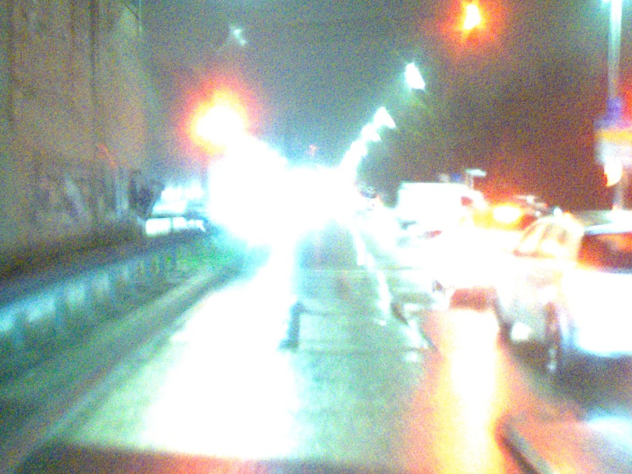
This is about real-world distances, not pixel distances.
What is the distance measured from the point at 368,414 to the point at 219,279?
33.5 feet

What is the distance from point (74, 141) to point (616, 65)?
3231 centimetres

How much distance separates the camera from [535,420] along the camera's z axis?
657 cm

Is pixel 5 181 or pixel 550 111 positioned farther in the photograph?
pixel 550 111

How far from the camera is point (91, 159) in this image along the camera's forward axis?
12845 mm

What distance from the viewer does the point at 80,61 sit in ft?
40.9

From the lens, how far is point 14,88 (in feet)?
31.3

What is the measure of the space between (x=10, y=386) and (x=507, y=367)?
4408 millimetres

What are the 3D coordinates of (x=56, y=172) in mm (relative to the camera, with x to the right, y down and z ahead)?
(-3223, -763, 11164)

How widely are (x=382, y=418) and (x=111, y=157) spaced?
29.5ft

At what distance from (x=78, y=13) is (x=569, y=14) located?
31.4m

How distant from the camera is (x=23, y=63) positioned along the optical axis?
32.2ft

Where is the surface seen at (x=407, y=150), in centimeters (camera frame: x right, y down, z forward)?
(686, -616, 6757)

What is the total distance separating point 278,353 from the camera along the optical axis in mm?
8970

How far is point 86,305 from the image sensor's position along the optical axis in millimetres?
11444

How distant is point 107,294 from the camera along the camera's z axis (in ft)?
42.9

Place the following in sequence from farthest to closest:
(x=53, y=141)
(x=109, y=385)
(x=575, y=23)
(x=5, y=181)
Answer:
(x=575, y=23)
(x=53, y=141)
(x=5, y=181)
(x=109, y=385)

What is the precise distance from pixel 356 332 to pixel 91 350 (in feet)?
11.0

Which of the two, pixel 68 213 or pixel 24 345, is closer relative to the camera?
pixel 24 345

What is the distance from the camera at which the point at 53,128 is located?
11.1 meters

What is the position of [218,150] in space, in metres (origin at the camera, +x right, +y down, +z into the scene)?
(-2.53, -2.13, 23.34)

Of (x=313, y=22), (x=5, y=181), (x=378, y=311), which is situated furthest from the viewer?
(x=313, y=22)

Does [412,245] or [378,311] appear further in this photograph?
[412,245]
